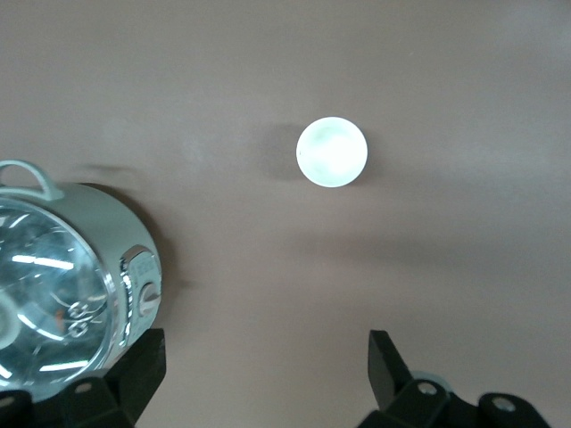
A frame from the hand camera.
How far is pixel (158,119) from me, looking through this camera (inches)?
About 18.4 inches.
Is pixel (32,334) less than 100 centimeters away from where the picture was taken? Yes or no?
Yes.
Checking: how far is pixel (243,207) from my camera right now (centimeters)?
About 48.1 centimeters.
